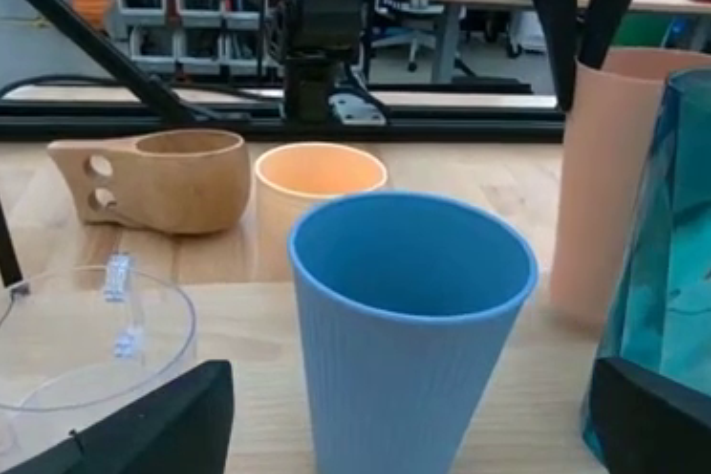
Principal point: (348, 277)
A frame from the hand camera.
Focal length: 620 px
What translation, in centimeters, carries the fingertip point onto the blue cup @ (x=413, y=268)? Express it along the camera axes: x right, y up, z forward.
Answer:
(1.4, 2.2, 14.0)
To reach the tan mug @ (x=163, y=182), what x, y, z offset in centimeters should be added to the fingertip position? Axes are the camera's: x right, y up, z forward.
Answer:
(-15.0, 8.9, 34.9)
